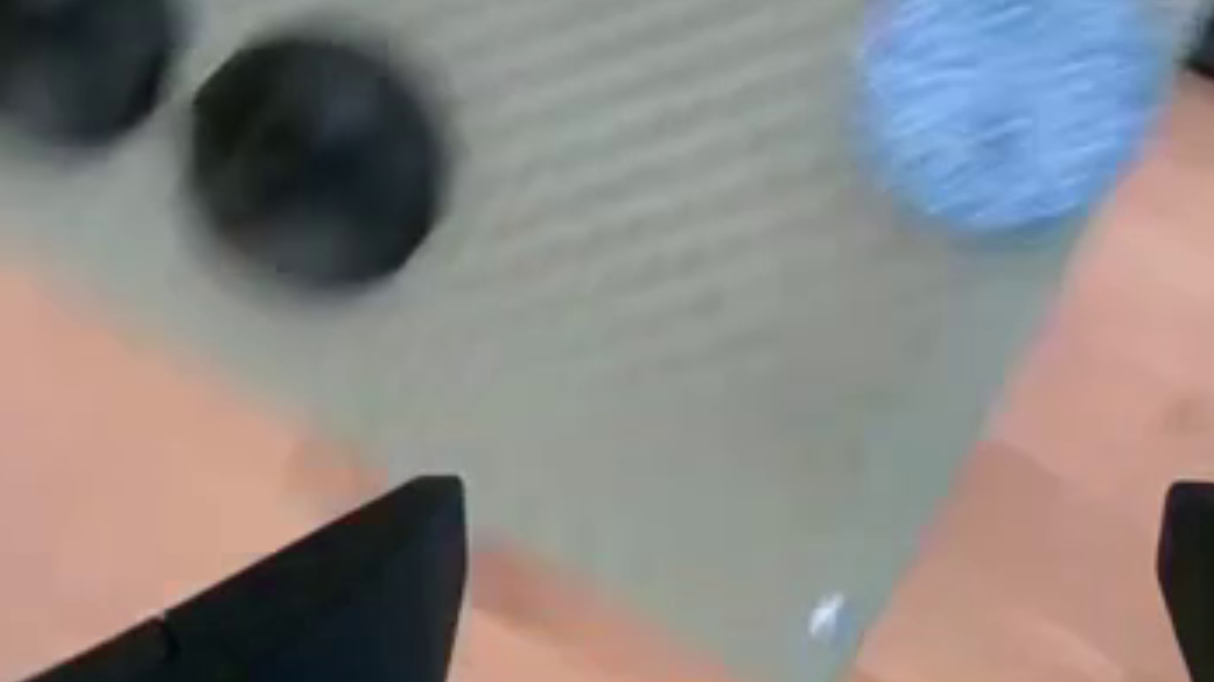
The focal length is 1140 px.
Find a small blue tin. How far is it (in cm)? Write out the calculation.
Location: (1012, 82)
Endpoints: (855, 82), (1163, 82)
Size in the image = 1163 - 855 = 308 px
Physical size ≈ 6.1 cm
Distance from the camera = focal length · physical size / size in the image = 1140 · 6.1 / 308 = 22.6 cm
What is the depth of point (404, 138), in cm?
27.4
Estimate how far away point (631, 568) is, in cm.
27.7
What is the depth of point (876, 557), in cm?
26.9
